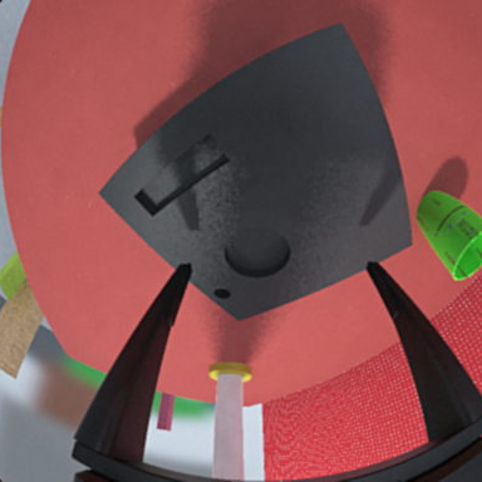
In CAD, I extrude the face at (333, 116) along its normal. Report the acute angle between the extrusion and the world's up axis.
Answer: 0°
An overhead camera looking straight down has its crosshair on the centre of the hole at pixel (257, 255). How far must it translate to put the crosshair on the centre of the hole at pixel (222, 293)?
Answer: 4.4 cm
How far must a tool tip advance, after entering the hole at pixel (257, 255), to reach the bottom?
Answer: 0.7 cm
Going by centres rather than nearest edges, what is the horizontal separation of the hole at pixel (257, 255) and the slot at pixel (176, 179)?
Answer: 6.4 cm
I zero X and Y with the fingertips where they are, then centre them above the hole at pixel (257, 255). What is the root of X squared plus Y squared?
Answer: 1.7 cm
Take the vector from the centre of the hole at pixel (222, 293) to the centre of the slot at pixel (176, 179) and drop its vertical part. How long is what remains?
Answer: 8.7 cm
